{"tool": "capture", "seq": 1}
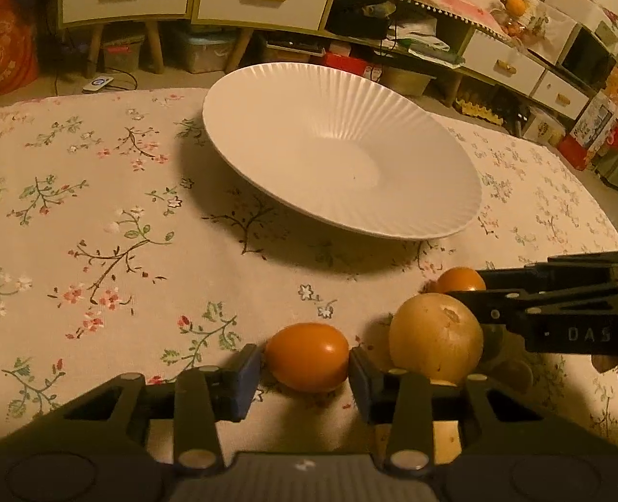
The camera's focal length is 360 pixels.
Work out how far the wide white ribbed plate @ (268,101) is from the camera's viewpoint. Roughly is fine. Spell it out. two hundred seventy-one millimetres
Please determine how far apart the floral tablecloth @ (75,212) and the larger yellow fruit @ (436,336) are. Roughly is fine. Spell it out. two hundred eleven millimetres
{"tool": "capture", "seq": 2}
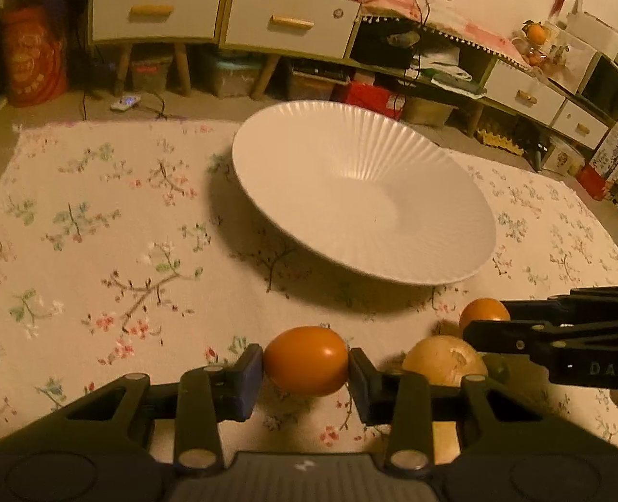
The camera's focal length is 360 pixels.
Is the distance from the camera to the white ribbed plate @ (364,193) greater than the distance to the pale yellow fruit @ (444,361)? yes
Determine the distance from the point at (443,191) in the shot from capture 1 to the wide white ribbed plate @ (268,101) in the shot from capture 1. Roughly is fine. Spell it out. one hundred fifty-four millimetres
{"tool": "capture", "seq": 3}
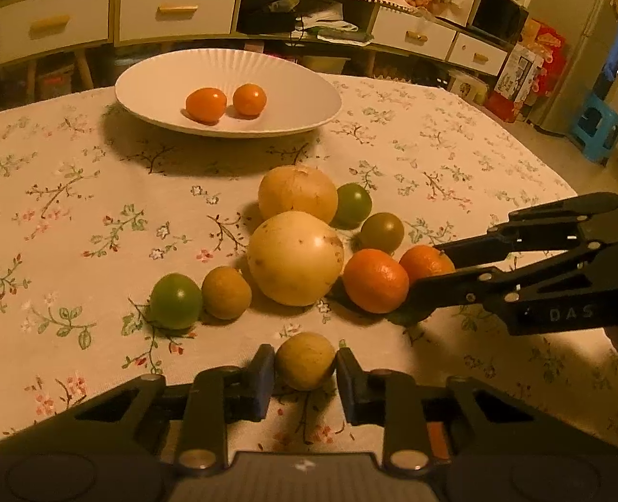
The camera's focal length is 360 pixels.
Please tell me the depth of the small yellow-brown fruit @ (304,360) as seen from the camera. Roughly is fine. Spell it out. one hundred forty-seven millimetres
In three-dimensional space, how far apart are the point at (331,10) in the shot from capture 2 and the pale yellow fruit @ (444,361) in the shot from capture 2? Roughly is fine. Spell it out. one thousand twenty-seven millimetres
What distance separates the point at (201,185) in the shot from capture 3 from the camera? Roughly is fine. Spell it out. two hundred fifty millimetres
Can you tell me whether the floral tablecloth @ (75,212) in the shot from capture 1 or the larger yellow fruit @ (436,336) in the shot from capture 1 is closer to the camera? the larger yellow fruit
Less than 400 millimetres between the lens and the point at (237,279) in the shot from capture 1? yes
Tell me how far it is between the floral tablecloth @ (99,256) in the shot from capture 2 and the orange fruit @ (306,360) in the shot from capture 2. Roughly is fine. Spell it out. one hundred forty-six millimetres
